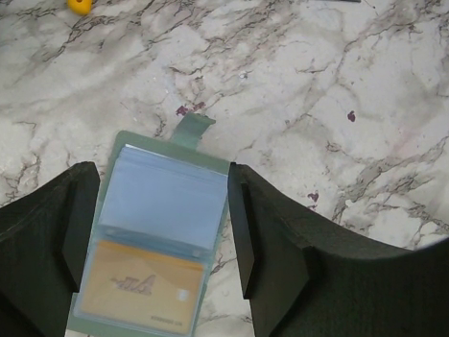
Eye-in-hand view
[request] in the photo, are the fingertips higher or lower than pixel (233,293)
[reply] The fingertips are higher in the photo.
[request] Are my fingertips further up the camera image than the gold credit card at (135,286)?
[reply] Yes.
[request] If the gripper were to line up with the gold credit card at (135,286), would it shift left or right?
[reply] Left.
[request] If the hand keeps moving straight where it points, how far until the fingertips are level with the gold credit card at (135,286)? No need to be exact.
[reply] 1 centimeter.
